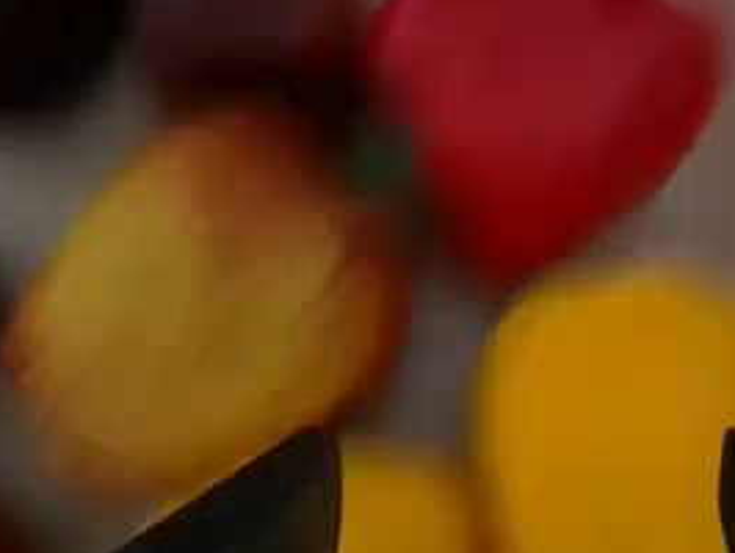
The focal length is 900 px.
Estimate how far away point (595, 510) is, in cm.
17.2
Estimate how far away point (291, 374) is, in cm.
17.5
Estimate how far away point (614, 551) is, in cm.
17.1
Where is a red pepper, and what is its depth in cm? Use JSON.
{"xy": [545, 67], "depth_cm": 18.4}
